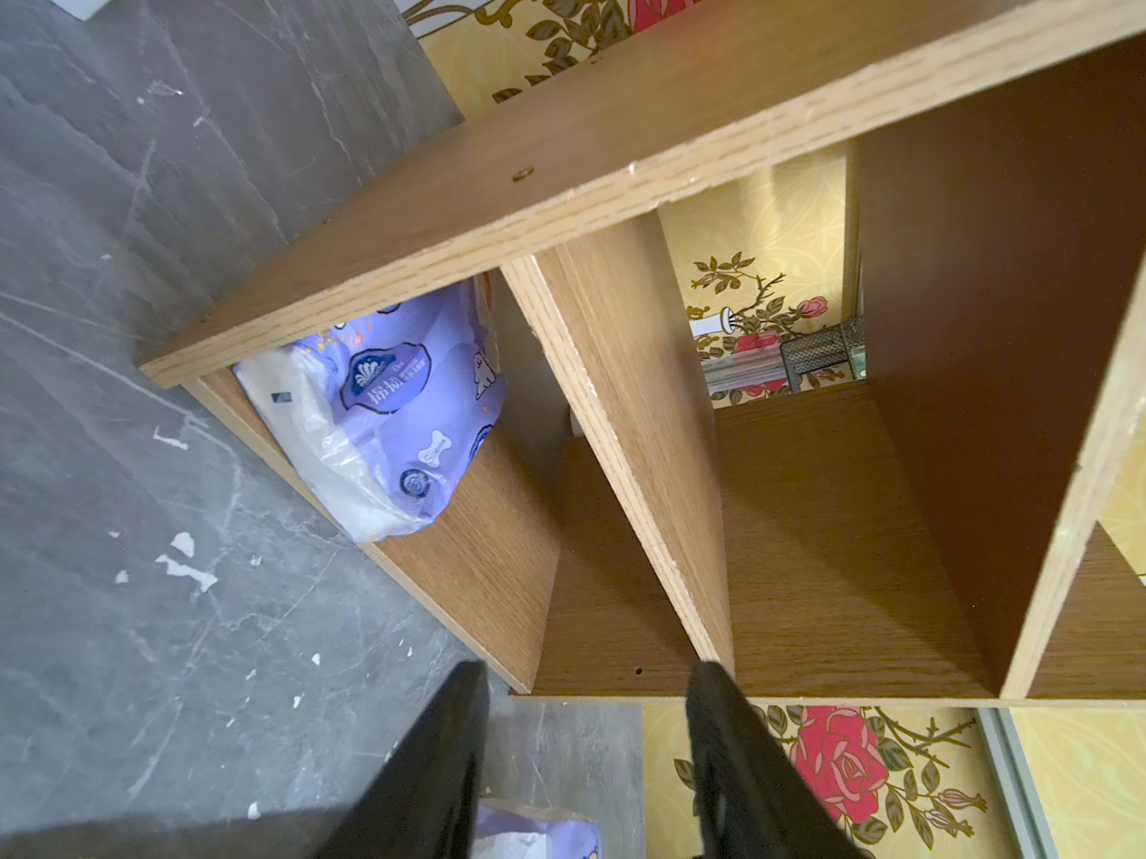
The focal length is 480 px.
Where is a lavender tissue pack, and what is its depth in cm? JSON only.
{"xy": [395, 417], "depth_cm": 21.8}
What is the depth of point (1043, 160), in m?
0.141
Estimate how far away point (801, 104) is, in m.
0.102
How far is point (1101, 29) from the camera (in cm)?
8.7
